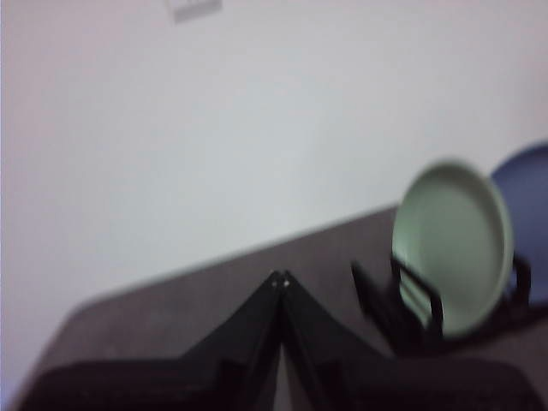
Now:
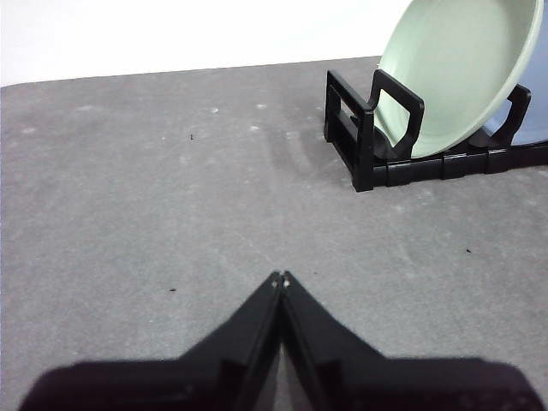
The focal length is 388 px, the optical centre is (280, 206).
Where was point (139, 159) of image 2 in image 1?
hidden
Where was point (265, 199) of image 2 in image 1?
hidden
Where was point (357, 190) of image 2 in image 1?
hidden
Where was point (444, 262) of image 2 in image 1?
out of view
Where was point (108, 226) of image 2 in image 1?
out of view
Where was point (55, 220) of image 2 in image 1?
out of view
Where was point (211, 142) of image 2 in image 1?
hidden
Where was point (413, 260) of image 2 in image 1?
out of view
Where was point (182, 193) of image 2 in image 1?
hidden
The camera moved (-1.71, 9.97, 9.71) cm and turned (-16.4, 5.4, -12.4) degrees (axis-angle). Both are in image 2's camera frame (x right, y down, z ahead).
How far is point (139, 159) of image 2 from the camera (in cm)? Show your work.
Same point in image 1: hidden, so can't triangulate
Depth ≈ 42.1 cm
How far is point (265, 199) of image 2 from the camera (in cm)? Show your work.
Same point in image 1: hidden, so can't triangulate
Depth ≈ 35.3 cm
